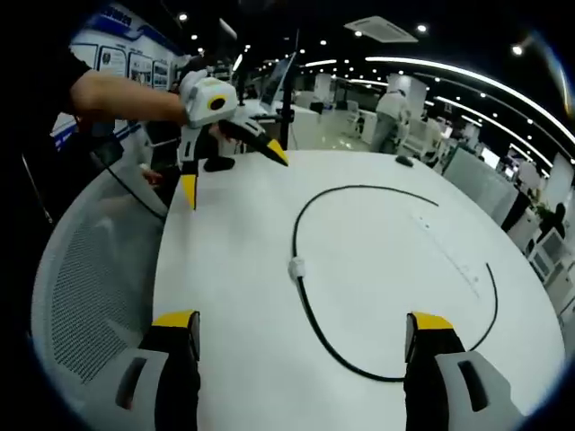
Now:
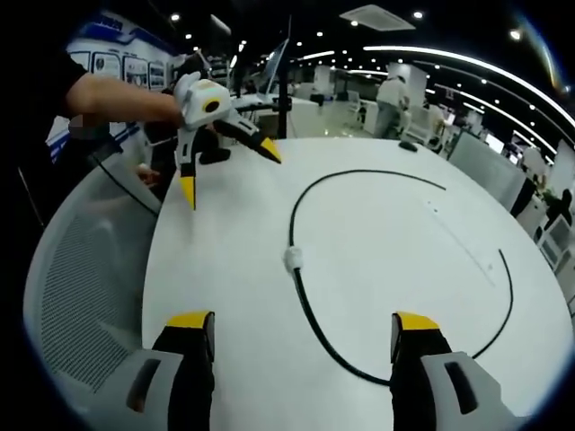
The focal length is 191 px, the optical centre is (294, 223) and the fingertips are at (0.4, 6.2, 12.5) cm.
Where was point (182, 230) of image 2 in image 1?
[189, 234]
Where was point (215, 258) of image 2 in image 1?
[222, 263]
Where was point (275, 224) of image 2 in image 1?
[279, 234]
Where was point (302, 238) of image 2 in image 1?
[304, 248]
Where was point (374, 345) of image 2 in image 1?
[374, 347]
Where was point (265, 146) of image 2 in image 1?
[271, 148]
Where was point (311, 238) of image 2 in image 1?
[313, 248]
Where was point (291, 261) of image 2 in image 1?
[294, 270]
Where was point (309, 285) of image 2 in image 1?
[311, 292]
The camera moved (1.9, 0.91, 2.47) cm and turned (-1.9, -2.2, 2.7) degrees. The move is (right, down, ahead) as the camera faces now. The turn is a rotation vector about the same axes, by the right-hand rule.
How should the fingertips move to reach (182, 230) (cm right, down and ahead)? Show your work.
In image 1: (189, 234)
Lens distortion: too large to triangulate
Depth by eye ≈ 29.6 cm
Right of the camera ≈ -19.8 cm
Down from the camera ≈ 1.2 cm
From the fingertips = (right, down, depth) − fingertips = (-19.8, 1.2, 29.6) − (0.4, 6.2, 12.5) = (-20.2, -5.0, 17.1) cm
Would closing now pinch that exact spot? no
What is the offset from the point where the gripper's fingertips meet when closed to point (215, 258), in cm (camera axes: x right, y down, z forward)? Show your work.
In image 1: (222, 263)
Lens distortion: too large to triangulate
Depth by eye ≈ 25.7 cm
Right of the camera ≈ -11.5 cm
Down from the camera ≈ 5.1 cm
From the fingertips = (right, down, depth) − fingertips = (-11.5, 5.1, 25.7) − (0.4, 6.2, 12.5) = (-11.9, -1.1, 13.2) cm
Would closing now pinch that exact spot? no
